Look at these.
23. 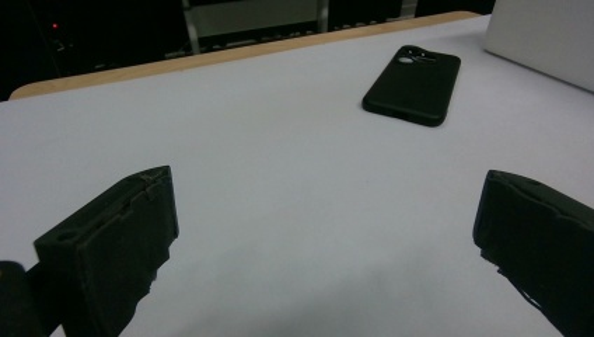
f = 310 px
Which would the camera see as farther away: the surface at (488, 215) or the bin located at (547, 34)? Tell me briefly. The bin located at (547, 34) is farther.
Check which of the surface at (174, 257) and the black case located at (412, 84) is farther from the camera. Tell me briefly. The black case located at (412, 84) lies farther out.
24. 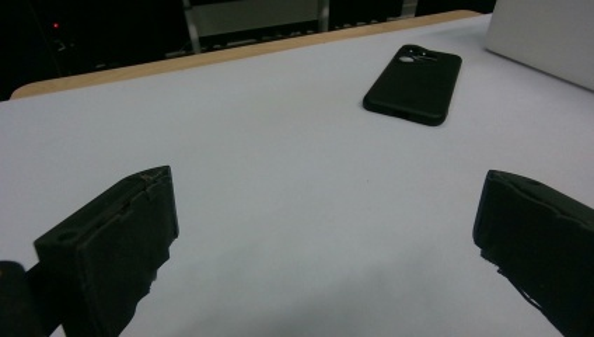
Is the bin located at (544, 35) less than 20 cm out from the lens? nope
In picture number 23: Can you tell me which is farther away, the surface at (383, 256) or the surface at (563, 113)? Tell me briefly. The surface at (563, 113) is the more distant one.
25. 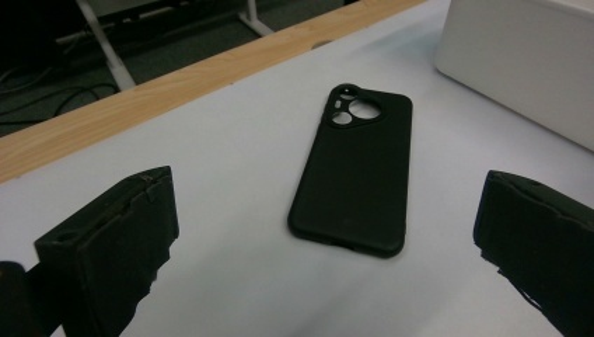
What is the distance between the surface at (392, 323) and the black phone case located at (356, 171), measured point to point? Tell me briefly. ~10.3 cm
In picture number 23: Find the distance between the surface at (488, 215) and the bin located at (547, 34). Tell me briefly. ~37.5 cm
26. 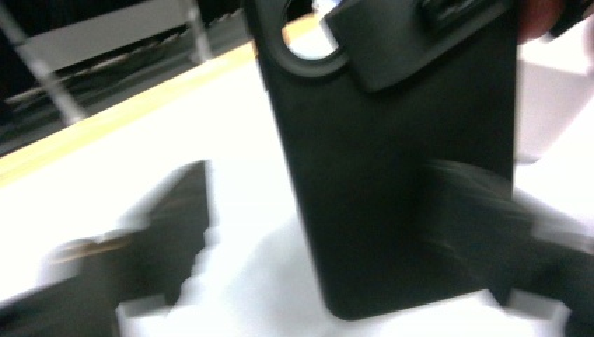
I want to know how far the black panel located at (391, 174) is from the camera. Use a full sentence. The camera is 8.7 cm from the black panel located at (391, 174).
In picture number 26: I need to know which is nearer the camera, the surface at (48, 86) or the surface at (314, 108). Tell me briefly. the surface at (314, 108)
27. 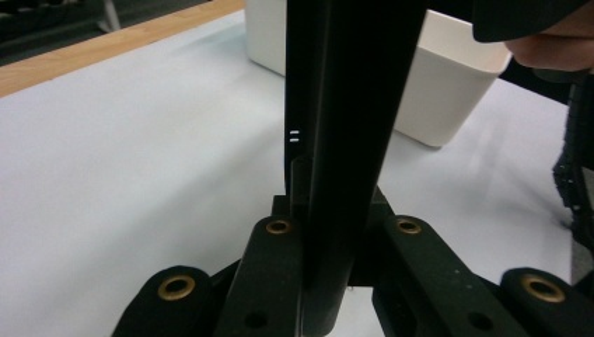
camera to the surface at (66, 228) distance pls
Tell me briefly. The camera is 21.3 cm from the surface at (66, 228).
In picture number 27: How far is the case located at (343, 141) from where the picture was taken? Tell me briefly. Close to 5.4 cm.
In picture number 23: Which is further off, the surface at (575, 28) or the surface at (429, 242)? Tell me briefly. The surface at (575, 28), I'd say.
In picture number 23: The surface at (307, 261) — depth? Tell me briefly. The depth is 17.5 cm.
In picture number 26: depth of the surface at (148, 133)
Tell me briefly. Roughly 35.0 cm from the viewpoint.
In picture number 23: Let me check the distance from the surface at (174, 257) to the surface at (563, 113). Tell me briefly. About 36.7 cm.
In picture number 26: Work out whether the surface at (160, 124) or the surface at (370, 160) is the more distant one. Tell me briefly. The surface at (160, 124), I'd say.
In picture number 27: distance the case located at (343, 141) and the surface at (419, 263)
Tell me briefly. My estimate is 3.1 cm.
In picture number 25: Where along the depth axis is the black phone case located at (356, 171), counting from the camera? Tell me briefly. The depth is 22.8 cm.
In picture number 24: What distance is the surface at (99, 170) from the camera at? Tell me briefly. 23.5 cm from the camera.
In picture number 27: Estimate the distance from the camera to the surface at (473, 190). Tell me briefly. Roughly 28.7 cm.
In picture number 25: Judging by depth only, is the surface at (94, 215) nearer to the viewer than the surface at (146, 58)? yep
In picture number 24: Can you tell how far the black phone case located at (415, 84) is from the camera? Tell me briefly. I'd estimate 31.4 cm.
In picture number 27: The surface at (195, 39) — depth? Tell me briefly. Maybe 41.7 cm.
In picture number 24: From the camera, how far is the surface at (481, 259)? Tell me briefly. Looks like 17.4 cm.
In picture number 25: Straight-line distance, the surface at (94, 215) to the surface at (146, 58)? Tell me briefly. The distance is about 174.5 cm.
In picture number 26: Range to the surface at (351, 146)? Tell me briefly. About 8.5 cm.
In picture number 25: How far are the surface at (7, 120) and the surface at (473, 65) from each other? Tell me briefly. approx 168.8 cm
